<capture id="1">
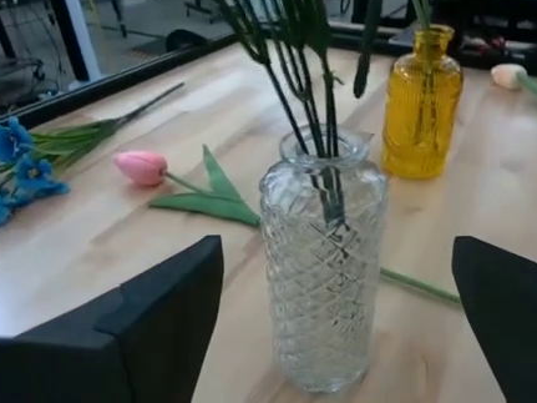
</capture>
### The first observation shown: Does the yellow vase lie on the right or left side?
right

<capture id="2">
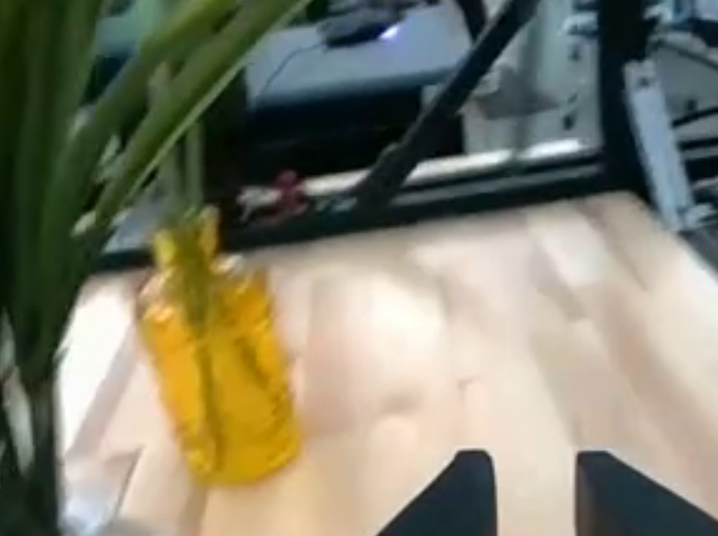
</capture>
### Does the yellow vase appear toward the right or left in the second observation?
left

